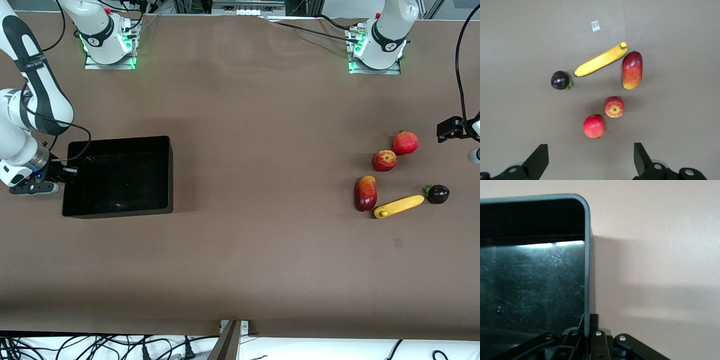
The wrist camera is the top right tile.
What would the banana near <600, 60> measure tip to tip, in cm? Leave out the unit.
=> 18.5
Distance of the banana near <600, 60> relative to the apple near <614, 107>, in cm? Leave out the unit.
=> 15.3
Would the banana near <600, 60> make it through a 2 centimetres-wide passage?
=> no
